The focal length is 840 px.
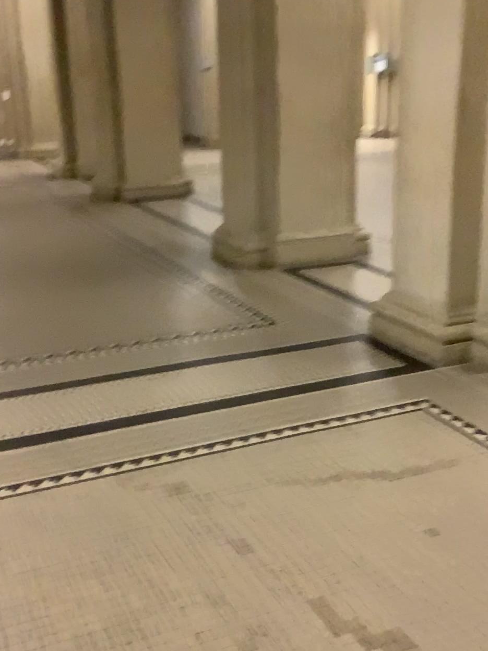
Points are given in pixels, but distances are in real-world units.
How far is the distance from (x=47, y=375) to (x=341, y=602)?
92.9 inches

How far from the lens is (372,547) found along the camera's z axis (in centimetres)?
271

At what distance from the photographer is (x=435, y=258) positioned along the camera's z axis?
14.7 ft

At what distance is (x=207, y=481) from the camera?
10.5 feet

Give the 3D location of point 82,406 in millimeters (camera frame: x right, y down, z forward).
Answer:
(-754, 381, 3923)

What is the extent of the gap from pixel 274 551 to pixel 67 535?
2.31 ft

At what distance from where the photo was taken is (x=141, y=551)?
2723mm

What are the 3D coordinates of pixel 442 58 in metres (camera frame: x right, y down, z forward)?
(0.99, -1.33, 4.16)

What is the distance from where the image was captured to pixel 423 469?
127 inches

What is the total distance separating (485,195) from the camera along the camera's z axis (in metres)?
4.10

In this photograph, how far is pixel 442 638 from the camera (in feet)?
7.44

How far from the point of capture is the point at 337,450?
11.2 feet

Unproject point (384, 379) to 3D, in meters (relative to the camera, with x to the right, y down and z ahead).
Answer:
(0.70, 0.27, 4.18)

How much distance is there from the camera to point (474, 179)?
4163mm
